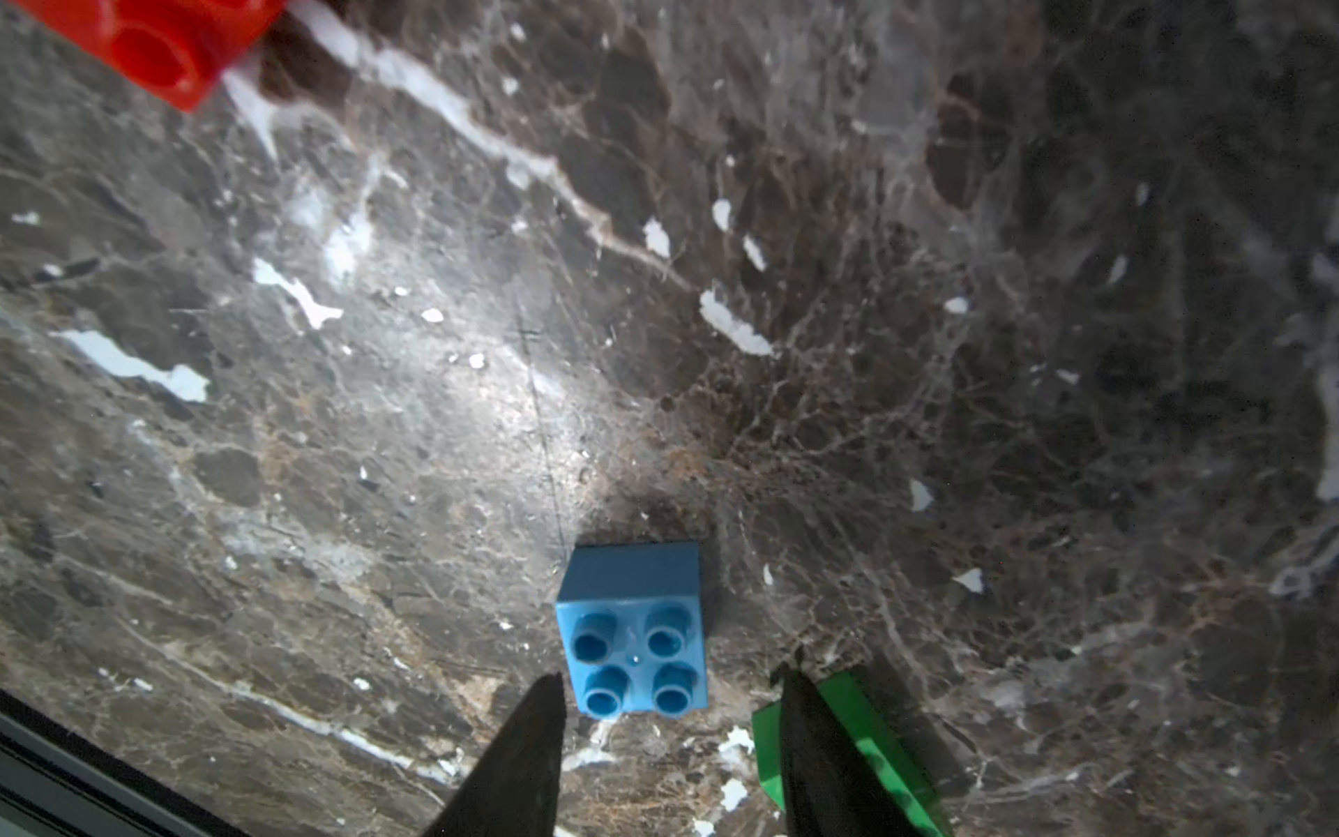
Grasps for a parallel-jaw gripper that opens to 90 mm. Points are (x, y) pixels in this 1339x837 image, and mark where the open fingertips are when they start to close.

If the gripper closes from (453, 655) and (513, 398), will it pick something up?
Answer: No

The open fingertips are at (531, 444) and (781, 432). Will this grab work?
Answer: No

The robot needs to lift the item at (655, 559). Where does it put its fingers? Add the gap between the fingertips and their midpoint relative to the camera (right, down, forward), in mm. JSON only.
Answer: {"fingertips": [[536, 616], [747, 604]], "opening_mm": 54, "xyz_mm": [-6, 43, 120]}

